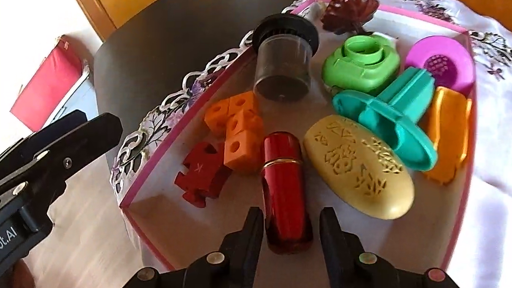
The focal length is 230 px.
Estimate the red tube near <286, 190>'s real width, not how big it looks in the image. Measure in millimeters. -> approx. 22 millimeters
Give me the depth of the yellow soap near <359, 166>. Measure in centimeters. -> approx. 11.8 centimeters
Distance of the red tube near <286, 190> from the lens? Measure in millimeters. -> approx. 123 millimeters
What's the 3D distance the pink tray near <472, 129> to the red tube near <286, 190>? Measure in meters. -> approx. 0.122 meters
